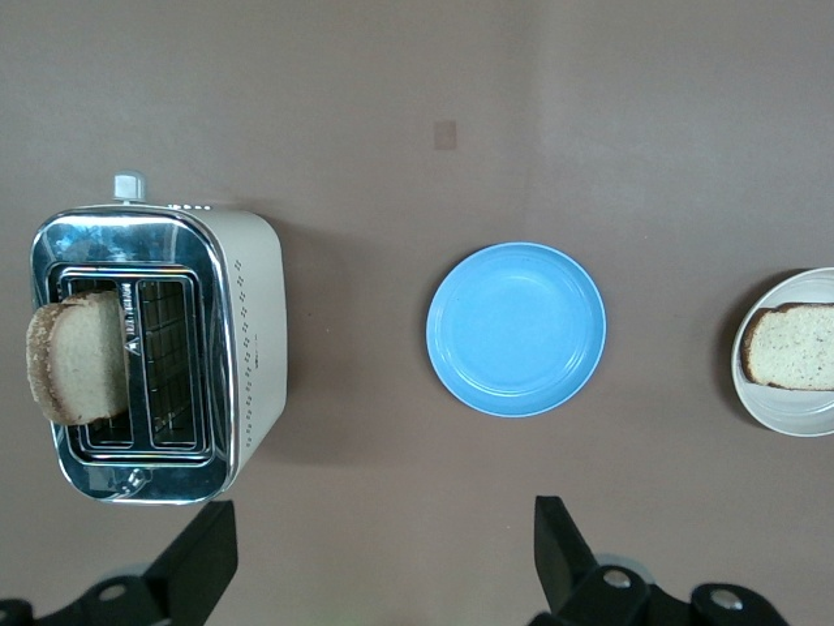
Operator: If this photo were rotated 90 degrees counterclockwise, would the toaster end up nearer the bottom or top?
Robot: bottom
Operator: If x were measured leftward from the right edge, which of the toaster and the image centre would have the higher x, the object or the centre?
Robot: the object
